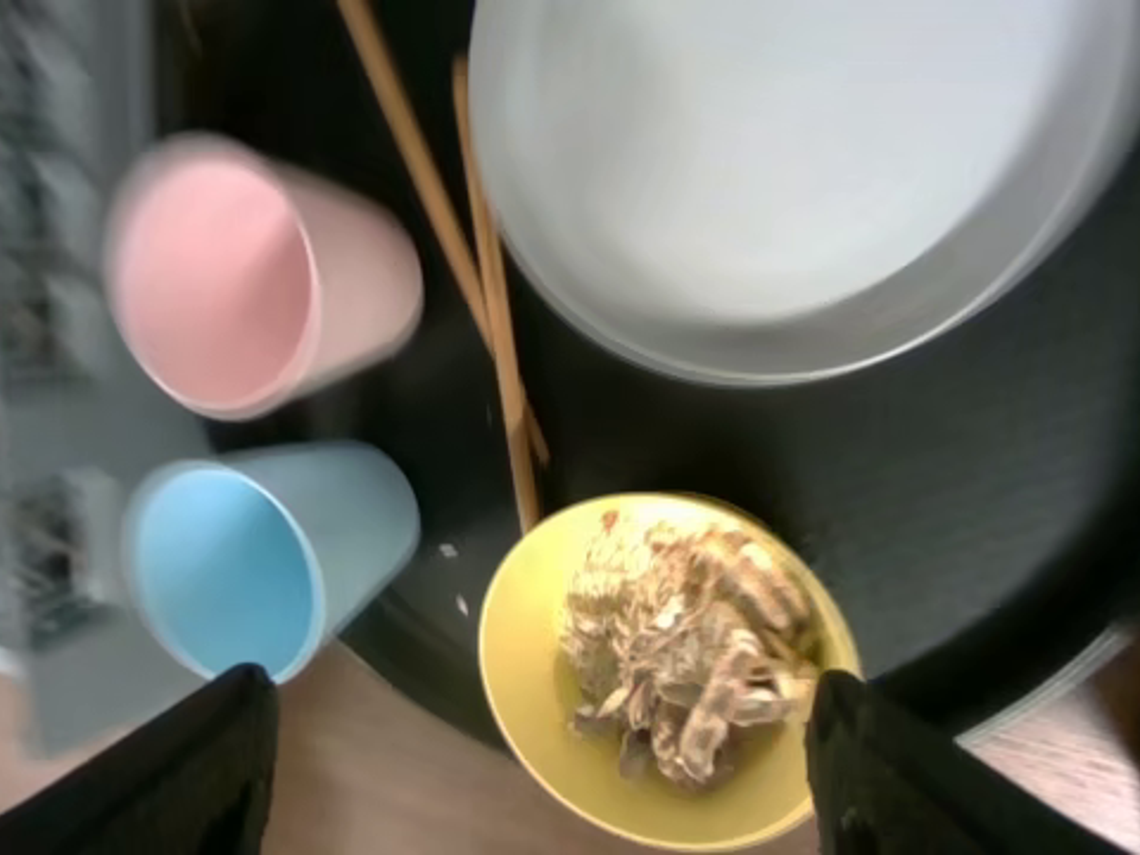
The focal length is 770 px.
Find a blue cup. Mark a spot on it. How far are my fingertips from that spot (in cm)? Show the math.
Where the fingertips would meet: at (535, 709), depth ≈ 9.5 cm
Blue cup: at (267, 533), depth ≈ 28.6 cm
Forward = object depth − fingertip depth = 28.6 − 9.5 = 19.1 cm
Right of the fingertips ≈ -10.0 cm
Down from the fingertips ≈ 0.5 cm
Total distance = √(forward² + right² + down²) = √(19.1² + (-10.0)² + 0.5²) = 21.6 cm
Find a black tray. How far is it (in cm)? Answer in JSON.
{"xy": [996, 478], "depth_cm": 23.8}
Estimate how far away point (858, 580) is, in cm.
25.8
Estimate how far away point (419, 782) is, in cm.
34.4
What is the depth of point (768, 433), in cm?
26.0
